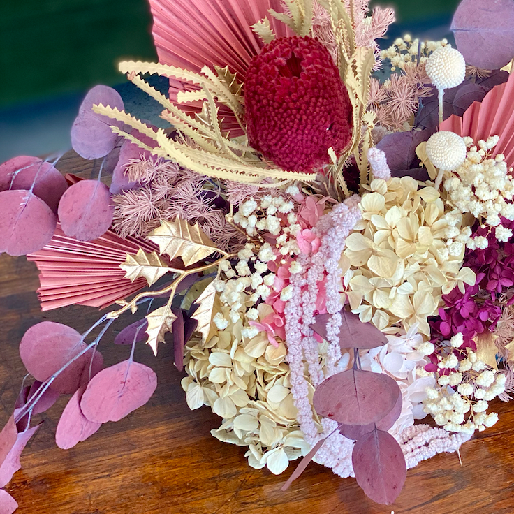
Q1. Range to the pink dyed palm leaf at pixel (x=211, y=1)?
A1. That's 85.6 cm.

Q2. From where the camera sits, does the pink dried flower stem at pixel (x=306, y=313) lie nearer than the spot at pixel (x=6, y=361)? Yes or no?
A2. Yes

Q3. The cream hydrangea bloom at pixel (x=245, y=392) — depth?
A3. 88.6 cm or so.

Q4. Report the depth value at the magenta hydrangea bloom at pixel (x=508, y=266).
A4. Roughly 84.8 cm.

